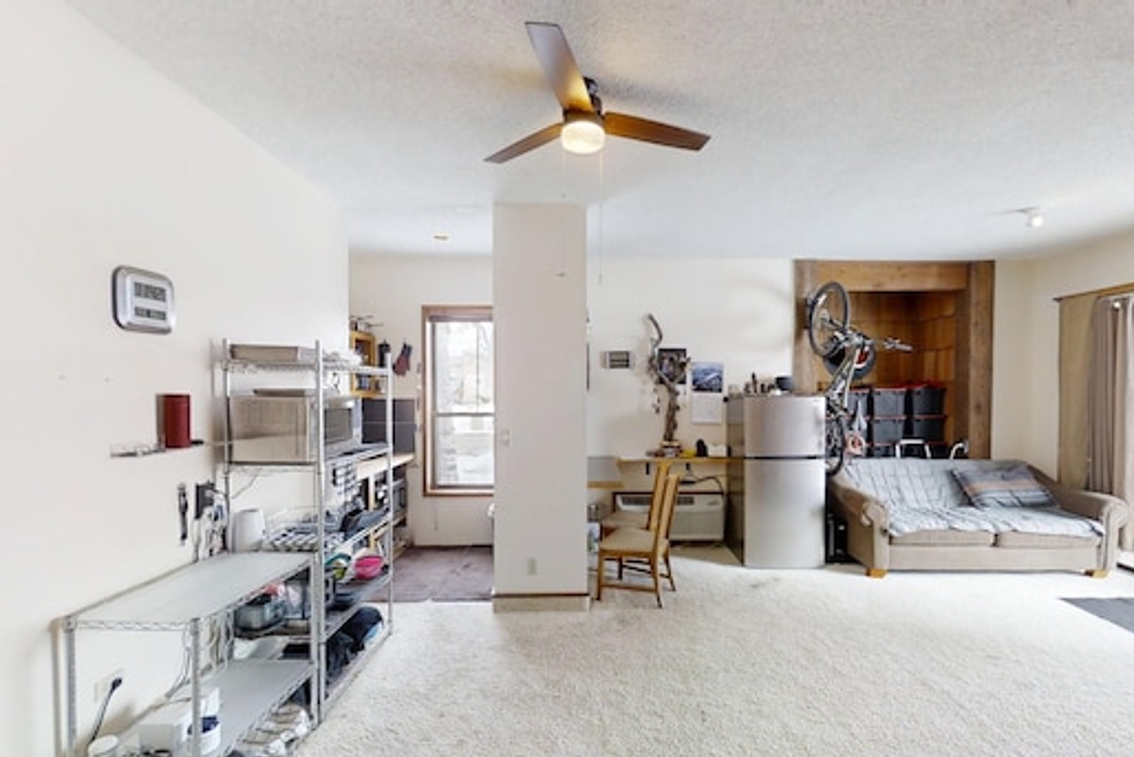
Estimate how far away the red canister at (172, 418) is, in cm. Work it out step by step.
Edges: (173, 393), (175, 449)
Physical size ≈ 21.5 cm
Size in the image = sqrt((175 - 173)^2 + (449 - 393)^2) = 56 px
Focal length ≈ 550 px
Distance = focal length * physical size / size in the image = 550 * 21.5 / 56 = 211.2 cm
